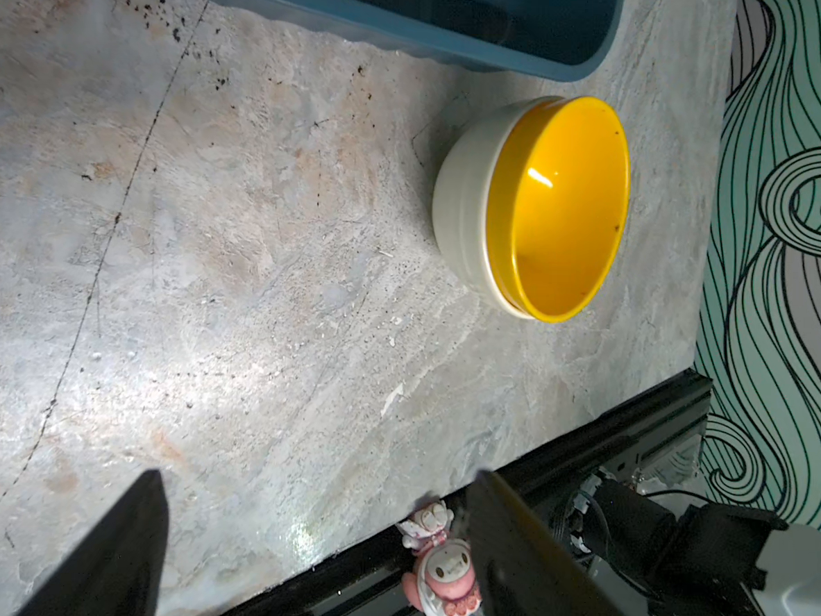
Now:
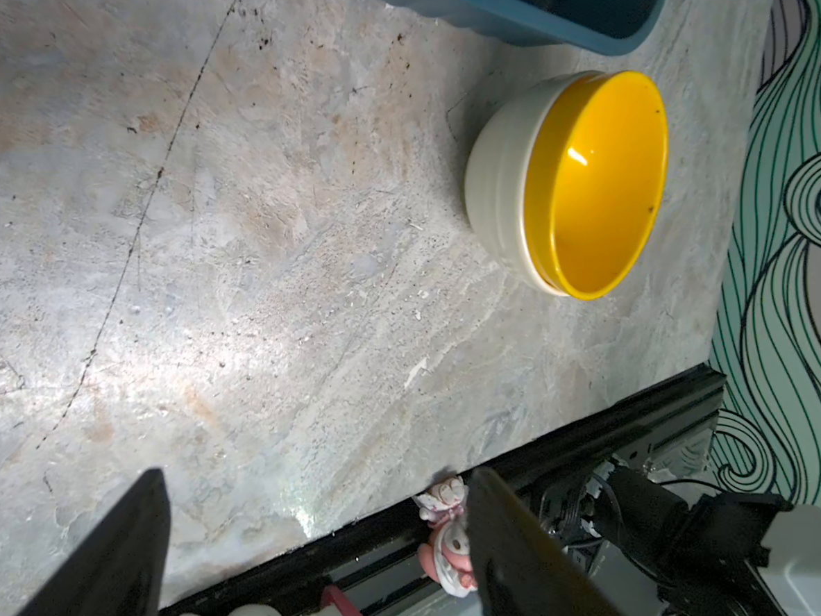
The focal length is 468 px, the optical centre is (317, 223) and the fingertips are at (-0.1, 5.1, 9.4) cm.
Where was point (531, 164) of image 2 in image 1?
[492, 192]
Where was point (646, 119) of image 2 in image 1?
[606, 141]
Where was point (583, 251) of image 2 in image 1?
[552, 273]
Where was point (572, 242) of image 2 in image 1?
[540, 264]
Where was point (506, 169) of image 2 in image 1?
[468, 196]
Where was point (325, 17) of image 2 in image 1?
[282, 54]
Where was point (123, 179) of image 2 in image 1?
[79, 227]
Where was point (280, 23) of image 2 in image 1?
[237, 63]
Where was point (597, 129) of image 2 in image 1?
[557, 153]
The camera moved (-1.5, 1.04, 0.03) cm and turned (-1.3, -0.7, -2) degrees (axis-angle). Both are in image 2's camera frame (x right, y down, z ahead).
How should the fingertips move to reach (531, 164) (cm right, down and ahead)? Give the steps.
Match in image 1: (492, 192)
Lens distortion: small
Corrected for the turn = (492, 192) rotated by (1.3, 0.7, 2) degrees = (500, 187)
Shift in x = 500 - 531 = -31 px
Pixels from centre = 500 - 317 = 183 px
Depth = (focal length * move right - pixels from centre * move ahead) / shift = (468 * (-1.5) - 183 * 0.03) / (-31) = (-702 - 5.49) / (-31) = -707.49 / (-31) = 22.8 cm
Right of the camera ~ 10.5 cm
Down from the camera ~ -2.7 cm
Offset = (right, down, depth) - fingertips = (10.5, -2.7, 22.8) - (-0.1, 5.1, 9.4) = (10.6, -7.8, 13.4) cm
Would the fingertips close on that exact spot? no
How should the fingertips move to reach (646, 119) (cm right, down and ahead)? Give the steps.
Match in image 1: (606, 141)
Lens distortion: small
Corrected for the turn = (606, 141) rotated by (1.3, 0.7, 2) degrees = (618, 140)
Shift in x = 618 - 646 = -28 px
Pixels from centre = 618 - 317 = 301 px
Depth = (focal length * move right - pixels from centre * move ahead) / shift = (468 * (-1.5) - 301 * 0.03) / (-28) = (-702 - 9.03) / (-28) = -711.03 / (-28) = 25.4 cm
Right of the camera ~ 17.9 cm
Down from the camera ~ -5.3 cm
Offset = (right, down, depth) - fingertips = (17.9, -5.3, 25.4) - (-0.1, 5.1, 9.4) = (18.0, -10.4, 16.0) cm
Would the fingertips close on that exact spot? no
